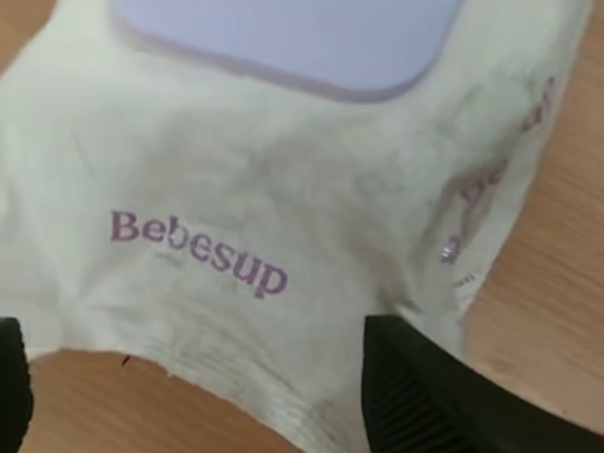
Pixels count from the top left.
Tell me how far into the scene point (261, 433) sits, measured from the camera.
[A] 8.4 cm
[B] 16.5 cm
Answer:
[B]
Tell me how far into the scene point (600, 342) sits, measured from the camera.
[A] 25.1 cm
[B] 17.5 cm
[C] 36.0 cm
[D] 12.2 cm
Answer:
[B]
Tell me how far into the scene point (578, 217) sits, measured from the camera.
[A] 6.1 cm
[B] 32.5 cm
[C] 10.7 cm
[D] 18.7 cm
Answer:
[D]
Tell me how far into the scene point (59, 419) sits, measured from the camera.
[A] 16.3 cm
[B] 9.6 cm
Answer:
[A]
